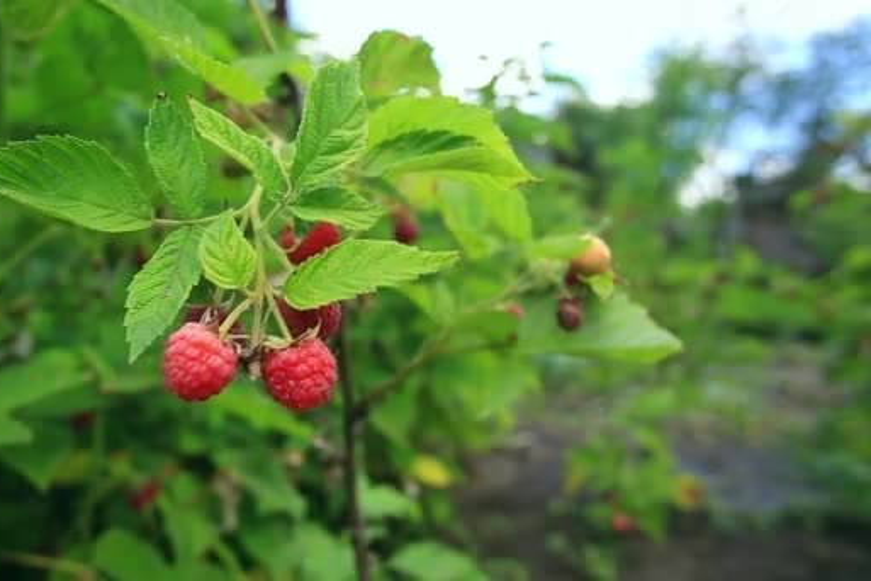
The span of the raspberry @ column 299, row 374 from edge to edge is 1.9 cm.
The span of the ripe red raspberry @ column 197, row 362 from edge to edge is 1.9 cm.
